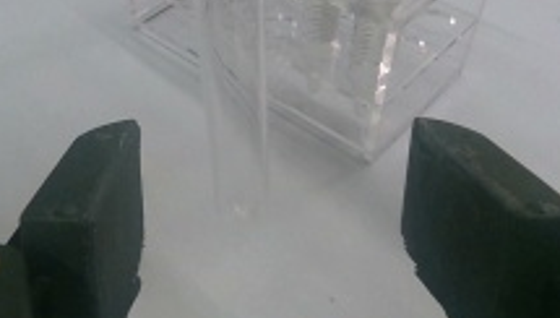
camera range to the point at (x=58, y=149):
9.6 in
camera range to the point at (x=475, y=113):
10.5 in
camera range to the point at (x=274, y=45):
9.7 in
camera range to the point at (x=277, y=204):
9.0 in
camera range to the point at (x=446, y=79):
10.9 in
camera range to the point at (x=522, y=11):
12.7 in
